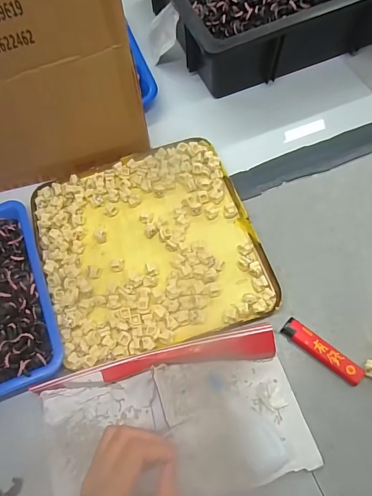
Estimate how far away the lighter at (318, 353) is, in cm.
33.1
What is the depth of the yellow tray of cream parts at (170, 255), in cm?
39.4
